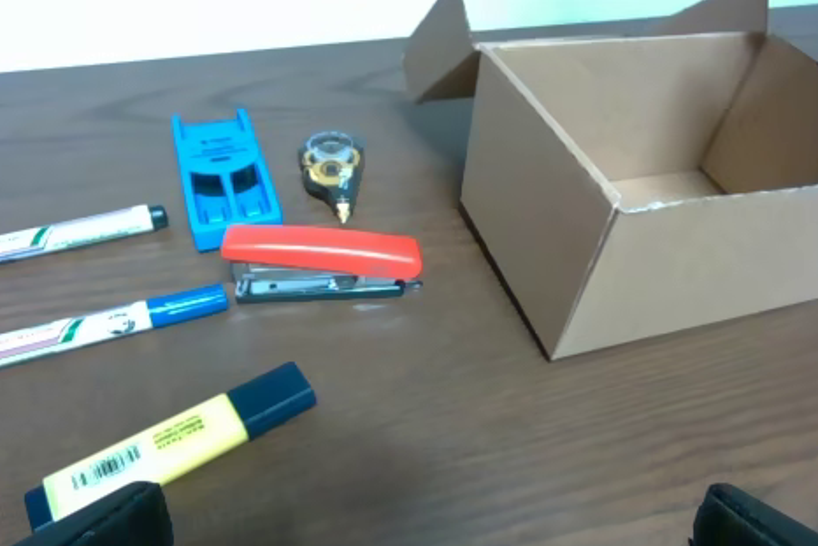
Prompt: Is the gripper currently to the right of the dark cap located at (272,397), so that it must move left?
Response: yes

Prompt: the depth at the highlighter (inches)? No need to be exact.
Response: roughly 9 inches

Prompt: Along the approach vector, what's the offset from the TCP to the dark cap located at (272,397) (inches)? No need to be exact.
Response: roughly 5 inches

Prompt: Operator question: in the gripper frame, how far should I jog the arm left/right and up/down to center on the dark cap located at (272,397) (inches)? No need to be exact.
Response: 3 inches to the left, 3 inches down

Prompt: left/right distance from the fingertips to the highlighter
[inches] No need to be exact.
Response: 4 inches to the left

